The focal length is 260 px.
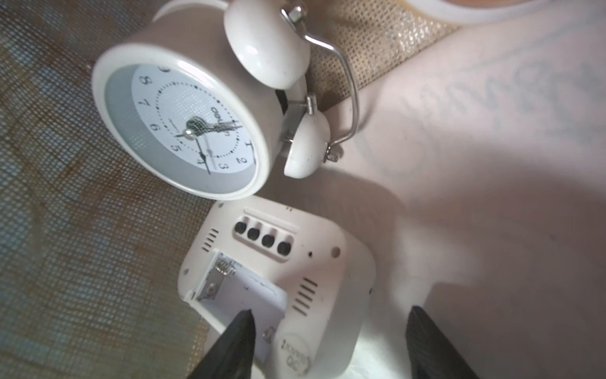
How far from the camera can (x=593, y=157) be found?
6.9cm

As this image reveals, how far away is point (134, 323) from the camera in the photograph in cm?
13.9

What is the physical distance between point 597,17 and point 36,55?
0.725ft

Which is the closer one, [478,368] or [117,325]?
[478,368]

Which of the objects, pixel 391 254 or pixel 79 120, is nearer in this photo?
pixel 391 254

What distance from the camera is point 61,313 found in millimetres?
123

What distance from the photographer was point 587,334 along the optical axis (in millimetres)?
67

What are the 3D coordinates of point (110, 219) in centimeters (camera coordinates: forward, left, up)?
(14.7, 10.1, -1.5)

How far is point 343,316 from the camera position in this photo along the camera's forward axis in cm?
9.1

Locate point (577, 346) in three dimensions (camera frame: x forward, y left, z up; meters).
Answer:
(0.068, -0.076, -0.041)

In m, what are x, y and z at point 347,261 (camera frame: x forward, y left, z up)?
(0.089, -0.015, -0.023)

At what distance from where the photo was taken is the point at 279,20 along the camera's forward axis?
8.0 cm

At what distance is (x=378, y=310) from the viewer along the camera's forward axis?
0.351ft

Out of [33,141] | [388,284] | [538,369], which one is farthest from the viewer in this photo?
[33,141]

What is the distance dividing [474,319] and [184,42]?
5.00 inches

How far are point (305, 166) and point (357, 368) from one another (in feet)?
0.273

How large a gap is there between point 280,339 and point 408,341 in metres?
0.041

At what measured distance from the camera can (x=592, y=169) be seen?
6.9 centimetres

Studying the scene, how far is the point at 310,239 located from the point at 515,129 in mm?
78

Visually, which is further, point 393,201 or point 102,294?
point 102,294

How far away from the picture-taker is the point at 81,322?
0.415 feet

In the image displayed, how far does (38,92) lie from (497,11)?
19.2 centimetres

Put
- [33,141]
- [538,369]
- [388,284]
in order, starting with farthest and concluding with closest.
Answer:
[33,141] > [388,284] > [538,369]
